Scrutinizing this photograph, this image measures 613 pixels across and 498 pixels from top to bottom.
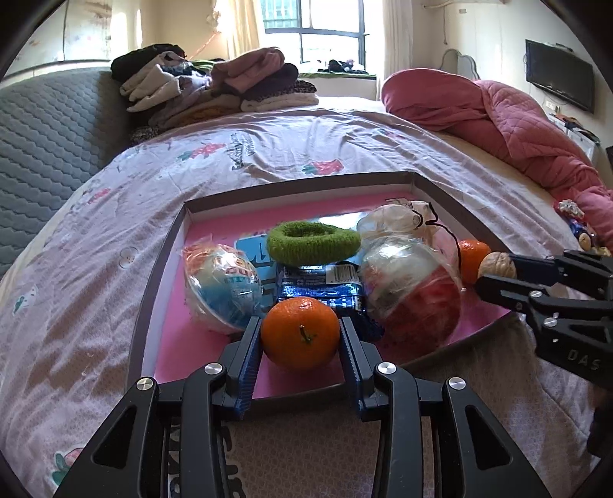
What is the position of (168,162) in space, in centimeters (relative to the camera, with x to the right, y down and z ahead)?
(-30.3, -22.6, 43.7)

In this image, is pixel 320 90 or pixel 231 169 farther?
pixel 320 90

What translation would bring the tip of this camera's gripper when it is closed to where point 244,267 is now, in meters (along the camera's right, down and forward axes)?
(-0.036, -0.032, 0.012)

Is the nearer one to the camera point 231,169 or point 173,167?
point 231,169

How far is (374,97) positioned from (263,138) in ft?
9.011

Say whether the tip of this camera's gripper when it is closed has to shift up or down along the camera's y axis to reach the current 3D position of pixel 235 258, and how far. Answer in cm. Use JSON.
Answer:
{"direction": "up", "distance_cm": 3.7}

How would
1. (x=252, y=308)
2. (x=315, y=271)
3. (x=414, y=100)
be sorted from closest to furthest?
(x=252, y=308), (x=315, y=271), (x=414, y=100)

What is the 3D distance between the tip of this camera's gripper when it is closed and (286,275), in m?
0.037

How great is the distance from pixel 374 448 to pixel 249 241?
20.5 centimetres

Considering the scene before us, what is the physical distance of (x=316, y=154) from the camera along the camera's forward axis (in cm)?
40.8

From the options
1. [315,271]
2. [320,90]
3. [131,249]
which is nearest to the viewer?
[315,271]

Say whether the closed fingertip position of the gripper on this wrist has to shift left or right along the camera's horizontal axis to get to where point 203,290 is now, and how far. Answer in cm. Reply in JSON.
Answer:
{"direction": "left", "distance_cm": 5.6}

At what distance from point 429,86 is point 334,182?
69.6 centimetres

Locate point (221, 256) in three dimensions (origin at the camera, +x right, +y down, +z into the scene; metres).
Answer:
(-0.051, -0.004, 0.141)

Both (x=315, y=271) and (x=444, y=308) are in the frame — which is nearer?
(x=444, y=308)

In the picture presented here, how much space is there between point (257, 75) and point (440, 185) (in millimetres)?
996

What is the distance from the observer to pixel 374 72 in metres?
2.142

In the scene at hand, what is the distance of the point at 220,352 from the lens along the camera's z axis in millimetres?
143

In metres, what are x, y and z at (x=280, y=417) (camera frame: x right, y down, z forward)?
(-0.013, 0.087, 0.112)

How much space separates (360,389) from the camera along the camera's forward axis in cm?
7.0

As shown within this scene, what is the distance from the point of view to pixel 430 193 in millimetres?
260

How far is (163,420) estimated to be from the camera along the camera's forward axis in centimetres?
5.8

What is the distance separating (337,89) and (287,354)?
118.34 inches

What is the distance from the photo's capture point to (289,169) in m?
0.363

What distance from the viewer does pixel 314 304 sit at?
10.7cm

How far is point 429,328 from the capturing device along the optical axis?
106 mm

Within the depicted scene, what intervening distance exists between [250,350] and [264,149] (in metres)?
0.431
